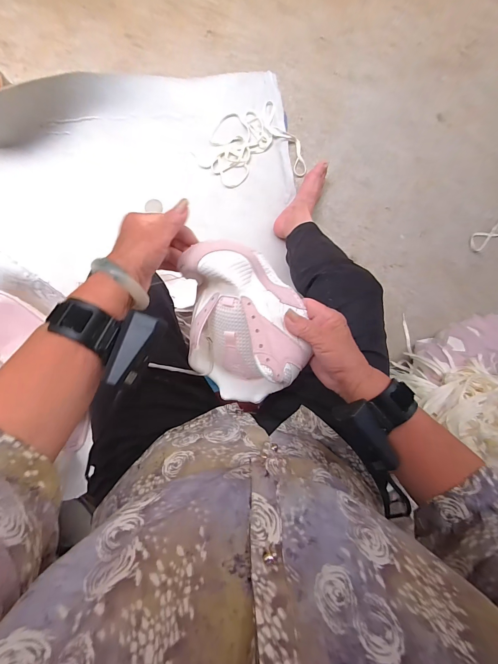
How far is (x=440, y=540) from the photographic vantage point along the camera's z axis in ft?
0.901

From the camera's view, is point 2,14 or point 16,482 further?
point 2,14

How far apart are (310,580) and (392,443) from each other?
17.2cm

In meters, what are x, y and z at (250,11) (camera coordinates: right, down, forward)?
(0.003, -0.866, 0.801)

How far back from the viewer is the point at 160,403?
363 millimetres

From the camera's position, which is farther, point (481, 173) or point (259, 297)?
point (481, 173)

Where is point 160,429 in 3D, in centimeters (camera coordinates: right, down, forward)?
(-10.6, 11.7, 35.7)

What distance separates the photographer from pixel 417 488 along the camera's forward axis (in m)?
0.292

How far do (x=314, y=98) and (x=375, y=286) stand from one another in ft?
2.130

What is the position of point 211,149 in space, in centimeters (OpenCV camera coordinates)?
(-10.0, -48.1, 78.2)

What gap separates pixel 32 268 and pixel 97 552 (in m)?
0.947

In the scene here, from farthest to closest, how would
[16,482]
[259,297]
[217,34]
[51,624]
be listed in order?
[217,34]
[259,297]
[16,482]
[51,624]

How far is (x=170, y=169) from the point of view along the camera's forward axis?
79.2cm

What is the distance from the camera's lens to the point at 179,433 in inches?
14.11

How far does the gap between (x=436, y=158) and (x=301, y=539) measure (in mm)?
996

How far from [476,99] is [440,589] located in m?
1.194

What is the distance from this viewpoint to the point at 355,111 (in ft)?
2.635

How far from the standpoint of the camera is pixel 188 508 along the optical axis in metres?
0.191

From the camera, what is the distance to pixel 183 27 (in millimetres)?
794

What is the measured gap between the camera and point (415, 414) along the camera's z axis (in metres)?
0.301

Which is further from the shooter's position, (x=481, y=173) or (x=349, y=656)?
(x=481, y=173)

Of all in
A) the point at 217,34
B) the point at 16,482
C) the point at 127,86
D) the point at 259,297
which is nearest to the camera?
the point at 16,482

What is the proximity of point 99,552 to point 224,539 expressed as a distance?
7.6cm
